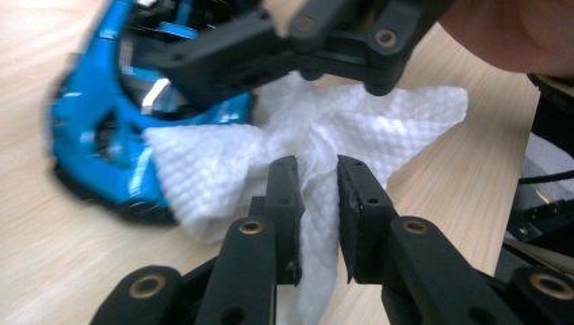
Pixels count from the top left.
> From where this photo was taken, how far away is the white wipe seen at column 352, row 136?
Looks like 9.7 centimeters.
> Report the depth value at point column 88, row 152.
It's roughly 9.5 centimeters from the lens.
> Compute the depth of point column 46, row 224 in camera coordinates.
It's roughly 9.8 centimeters from the lens.
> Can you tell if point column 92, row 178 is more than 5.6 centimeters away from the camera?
yes
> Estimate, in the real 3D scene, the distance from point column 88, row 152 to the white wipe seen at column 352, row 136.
I get 8.6 centimeters.
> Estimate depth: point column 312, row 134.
Somewhere near 9.6 centimeters.
